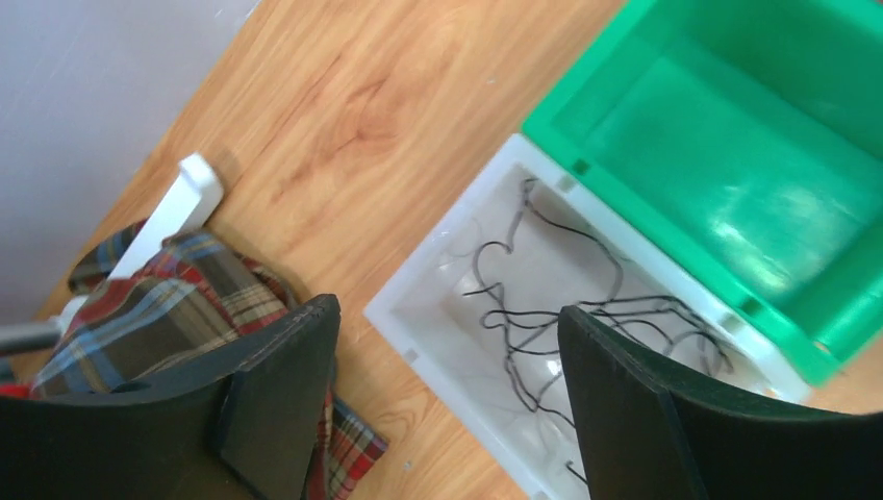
If this photo were cropped to just its right half, would most of the green rectangular bin at (709, 119) survive the crop?
A) yes
B) no
Answer:
A)
The green rectangular bin at (709, 119) should sit in the middle of the final image. Adding canvas is not allowed, only trimming: which side, right or left?
A) right
B) left
Answer:
B)
